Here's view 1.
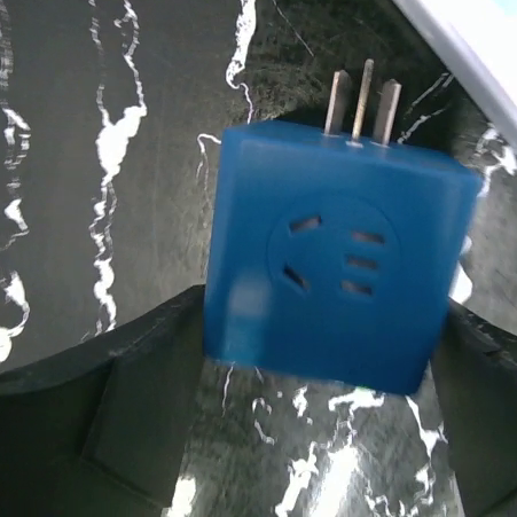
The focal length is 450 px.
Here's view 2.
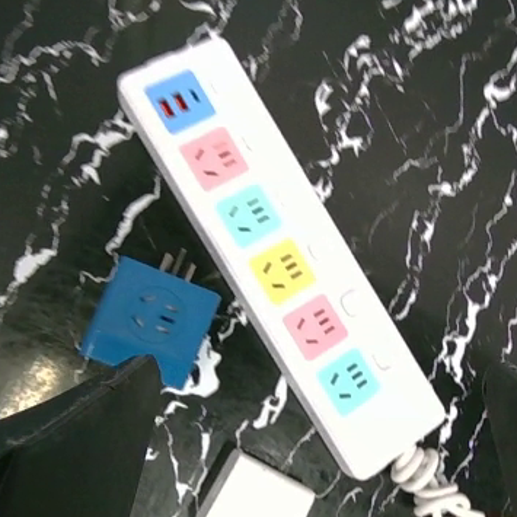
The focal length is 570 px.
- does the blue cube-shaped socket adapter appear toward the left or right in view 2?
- Left.
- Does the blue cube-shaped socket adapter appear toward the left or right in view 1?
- Right.
